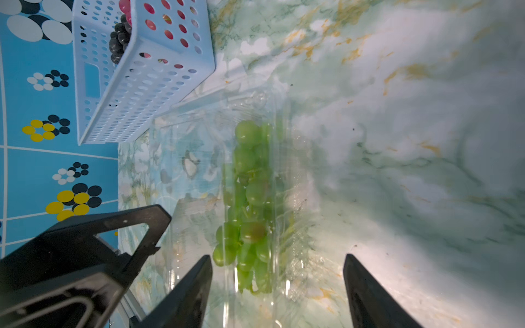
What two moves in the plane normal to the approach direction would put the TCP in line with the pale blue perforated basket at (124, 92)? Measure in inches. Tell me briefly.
About 7.1 inches left and 2.3 inches up.
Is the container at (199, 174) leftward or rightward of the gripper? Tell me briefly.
Left, no doubt.
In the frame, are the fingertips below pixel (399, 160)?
Yes.
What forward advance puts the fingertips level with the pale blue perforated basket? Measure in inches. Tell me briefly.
Around 6.5 inches forward.
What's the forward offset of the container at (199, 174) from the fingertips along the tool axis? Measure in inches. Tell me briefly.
Something like 5.5 inches.
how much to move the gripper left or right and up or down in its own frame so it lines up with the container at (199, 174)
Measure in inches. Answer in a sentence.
It's 3.8 inches left and 1.3 inches down.
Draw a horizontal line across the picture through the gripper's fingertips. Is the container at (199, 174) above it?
Yes.
